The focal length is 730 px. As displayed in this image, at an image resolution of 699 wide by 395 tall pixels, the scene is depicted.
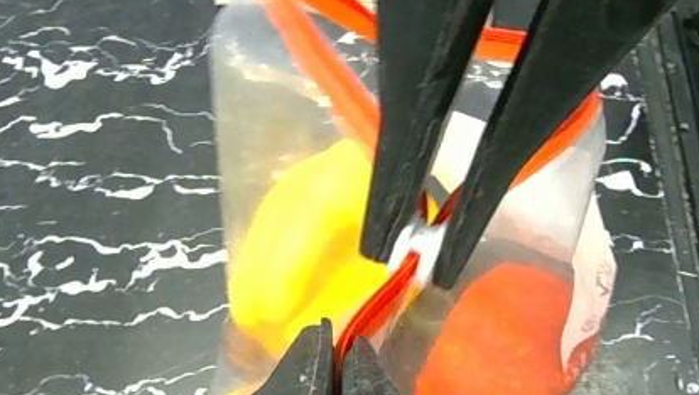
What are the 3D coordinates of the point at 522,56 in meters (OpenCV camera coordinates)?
(0.029, -0.024, 0.127)

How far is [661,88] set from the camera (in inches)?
19.32

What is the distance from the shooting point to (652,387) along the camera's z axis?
38.4 centimetres

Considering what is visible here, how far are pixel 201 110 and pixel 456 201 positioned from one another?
392mm

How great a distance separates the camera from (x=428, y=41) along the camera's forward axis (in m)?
0.13

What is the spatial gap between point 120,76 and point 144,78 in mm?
19

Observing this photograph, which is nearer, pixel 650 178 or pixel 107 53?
pixel 650 178

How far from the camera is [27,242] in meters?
0.47

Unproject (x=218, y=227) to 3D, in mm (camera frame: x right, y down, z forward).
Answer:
(-83, 19, 464)

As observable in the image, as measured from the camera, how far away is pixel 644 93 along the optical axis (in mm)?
490

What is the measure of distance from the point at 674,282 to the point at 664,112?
4.86 inches

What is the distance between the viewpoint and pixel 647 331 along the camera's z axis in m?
0.40

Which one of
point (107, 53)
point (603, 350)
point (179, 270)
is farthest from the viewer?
point (107, 53)

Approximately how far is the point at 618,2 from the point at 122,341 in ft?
1.25

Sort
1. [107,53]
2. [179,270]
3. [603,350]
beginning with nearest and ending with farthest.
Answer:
[603,350] → [179,270] → [107,53]

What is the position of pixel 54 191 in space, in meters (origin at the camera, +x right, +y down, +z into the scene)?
(-0.198, -0.003, 0.491)

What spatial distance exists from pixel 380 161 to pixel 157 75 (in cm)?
42.7

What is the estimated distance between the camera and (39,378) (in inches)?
16.51

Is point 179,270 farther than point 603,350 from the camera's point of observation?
Yes

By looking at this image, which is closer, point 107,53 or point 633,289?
point 633,289

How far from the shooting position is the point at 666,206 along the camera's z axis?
1.454ft

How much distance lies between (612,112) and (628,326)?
0.494 ft

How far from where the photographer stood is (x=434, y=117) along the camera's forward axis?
0.14 meters
